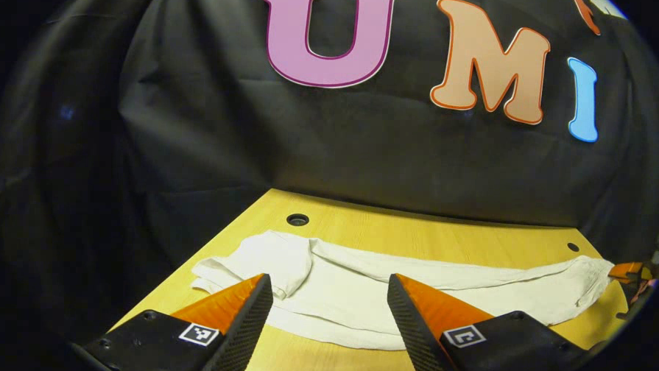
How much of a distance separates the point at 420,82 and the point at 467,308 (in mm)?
454

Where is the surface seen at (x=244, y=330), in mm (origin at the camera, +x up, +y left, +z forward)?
(-80, 42, 89)

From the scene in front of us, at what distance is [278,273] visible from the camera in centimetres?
37.1

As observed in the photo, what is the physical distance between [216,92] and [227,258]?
44.0 cm

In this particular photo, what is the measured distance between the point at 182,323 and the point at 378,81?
0.497 meters

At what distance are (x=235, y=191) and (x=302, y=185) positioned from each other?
198mm

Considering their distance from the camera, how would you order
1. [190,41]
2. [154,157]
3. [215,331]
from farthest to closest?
[154,157] > [190,41] > [215,331]

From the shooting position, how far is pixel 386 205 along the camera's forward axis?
1.985 ft

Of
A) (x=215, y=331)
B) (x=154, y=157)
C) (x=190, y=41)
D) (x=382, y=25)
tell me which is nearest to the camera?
(x=215, y=331)

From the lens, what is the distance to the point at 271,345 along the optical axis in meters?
0.240

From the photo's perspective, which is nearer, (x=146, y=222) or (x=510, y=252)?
(x=510, y=252)

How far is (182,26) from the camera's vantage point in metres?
0.374

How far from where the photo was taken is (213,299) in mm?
104

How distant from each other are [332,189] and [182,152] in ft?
1.414

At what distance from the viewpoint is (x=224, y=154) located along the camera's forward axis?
0.590m

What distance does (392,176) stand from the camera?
0.548m

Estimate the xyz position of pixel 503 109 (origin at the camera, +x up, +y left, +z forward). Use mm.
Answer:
(187, -383, 390)

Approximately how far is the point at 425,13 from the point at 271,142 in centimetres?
49.7

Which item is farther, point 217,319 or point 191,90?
point 191,90

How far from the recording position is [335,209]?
63.0 centimetres

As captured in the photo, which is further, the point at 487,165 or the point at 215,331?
the point at 487,165

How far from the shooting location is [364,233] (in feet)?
1.744

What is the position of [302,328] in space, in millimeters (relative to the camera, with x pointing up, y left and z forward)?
(-229, 39, 274)
